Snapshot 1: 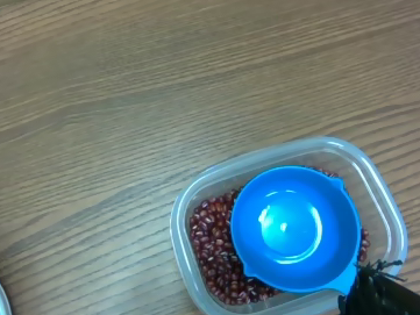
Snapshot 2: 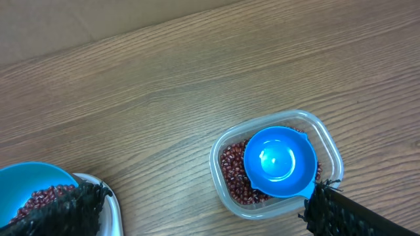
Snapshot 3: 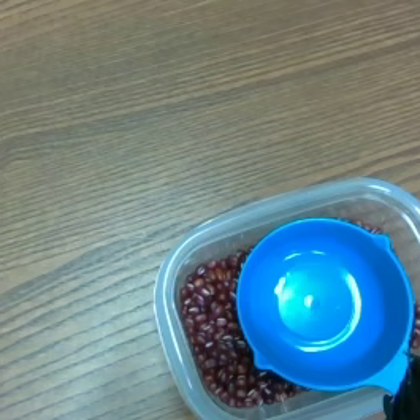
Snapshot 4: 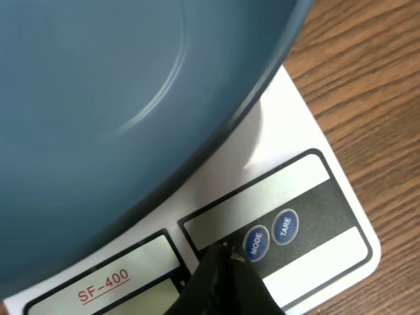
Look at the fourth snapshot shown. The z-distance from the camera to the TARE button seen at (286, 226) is 12 cm.
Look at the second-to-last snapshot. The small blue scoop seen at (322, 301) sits 29 cm from the camera.
